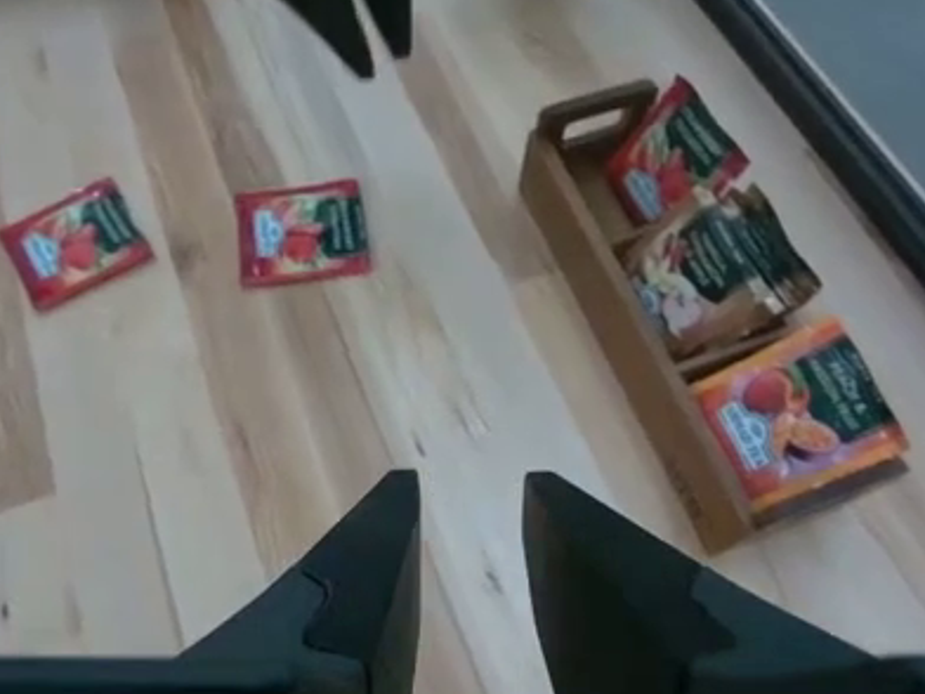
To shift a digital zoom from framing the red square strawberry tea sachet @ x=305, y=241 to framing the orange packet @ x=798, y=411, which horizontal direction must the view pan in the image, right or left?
right
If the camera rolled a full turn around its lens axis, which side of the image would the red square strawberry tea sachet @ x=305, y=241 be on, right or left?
left
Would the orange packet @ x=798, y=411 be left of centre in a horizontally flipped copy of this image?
yes
